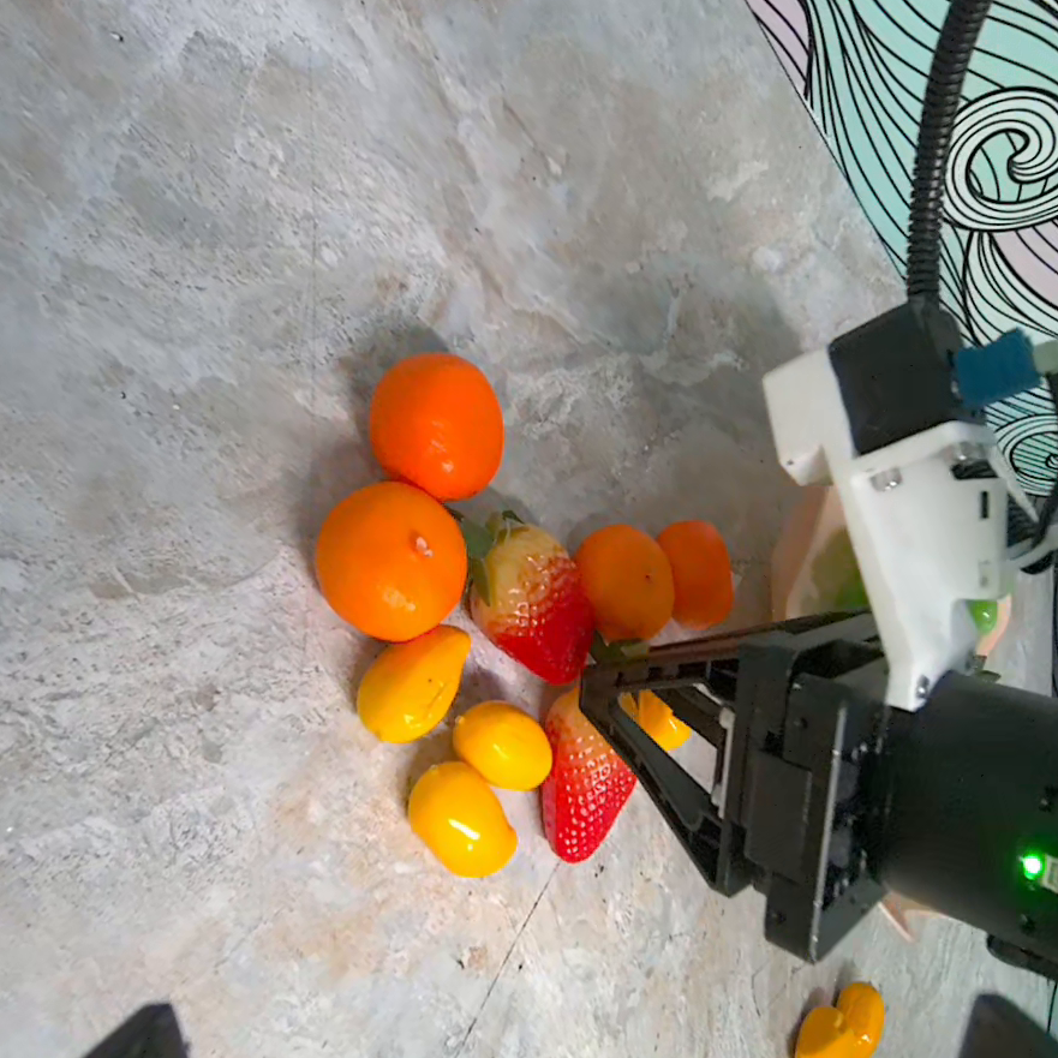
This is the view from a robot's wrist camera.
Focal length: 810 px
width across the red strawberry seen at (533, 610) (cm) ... 3.7
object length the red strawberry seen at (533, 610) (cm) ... 6.0
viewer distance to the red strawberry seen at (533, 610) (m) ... 0.258
